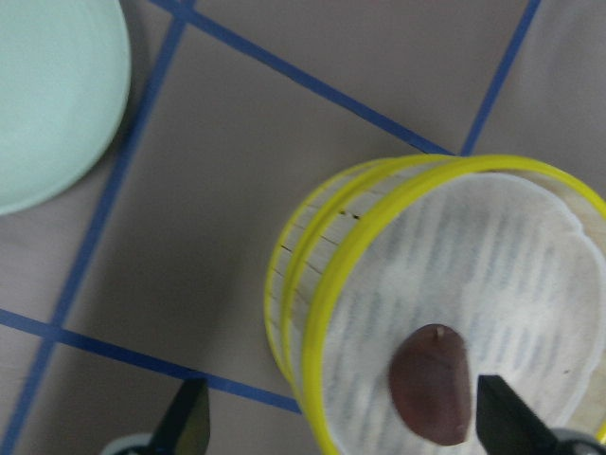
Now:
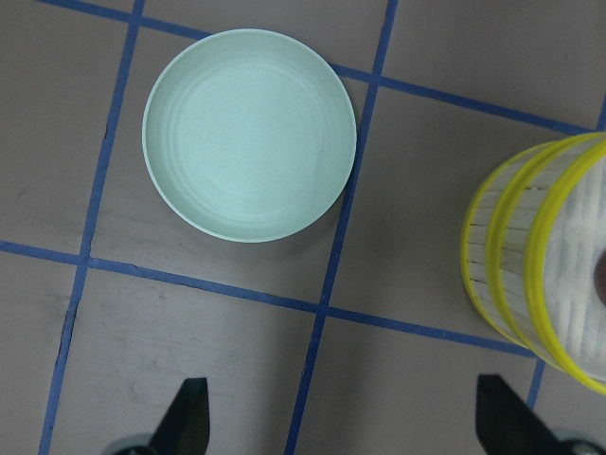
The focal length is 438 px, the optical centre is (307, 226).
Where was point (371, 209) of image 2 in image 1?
[149, 198]
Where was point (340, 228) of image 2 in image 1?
[96, 218]
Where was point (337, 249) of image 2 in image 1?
[87, 247]
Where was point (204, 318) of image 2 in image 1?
out of view
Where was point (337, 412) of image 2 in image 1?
out of view
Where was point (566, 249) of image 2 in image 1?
[380, 306]
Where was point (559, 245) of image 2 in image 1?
[371, 298]
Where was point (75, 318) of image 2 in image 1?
out of view
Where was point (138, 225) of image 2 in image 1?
out of view
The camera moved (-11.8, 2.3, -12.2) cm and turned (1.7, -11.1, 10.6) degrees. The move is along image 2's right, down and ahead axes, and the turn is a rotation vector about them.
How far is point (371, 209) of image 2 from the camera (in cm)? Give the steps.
Match in image 1: (149, 198)
Lens distortion: small
Corrected for the turn = (149, 198) rotated by (-1.7, 11.1, -10.6) degrees = (238, 233)
Parallax in x = 238 - 371 = -133 px
Pixels from centre = 238 - 307 = -69 px
Depth = (focal length * move right - pixels from centre * move ahead) / parallax = (438 * (-11.8) - (-69) * (-12.2)) / (-133) = (-5168.4 - 841.8) / (-133) = -6010.2 / (-133) = 45.2 cm
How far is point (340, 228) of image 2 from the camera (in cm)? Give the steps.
Match in image 1: (96, 218)
Lens distortion: small
Corrected for the turn = (96, 218) rotated by (-1.7, 11.1, -10.6) degrees = (195, 260)
Parallax in x = 195 - 340 = -145 px
Pixels from centre = 195 - 307 = -112 px
Depth = (focal length * move right - pixels from centre * move ahead) / parallax = (438 * (-11.8) - (-112) * (-12.2)) / (-145) = (-5168.4 - 1366.4) / (-145) = -6534.8 / (-145) = 45.1 cm
